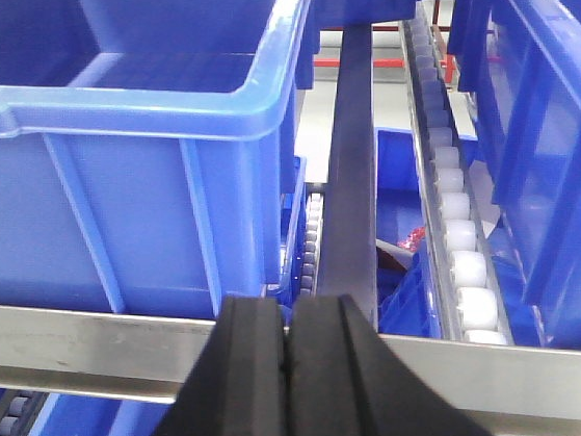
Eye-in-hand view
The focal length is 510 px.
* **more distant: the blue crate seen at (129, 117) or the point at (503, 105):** the point at (503, 105)
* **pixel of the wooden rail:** not visible
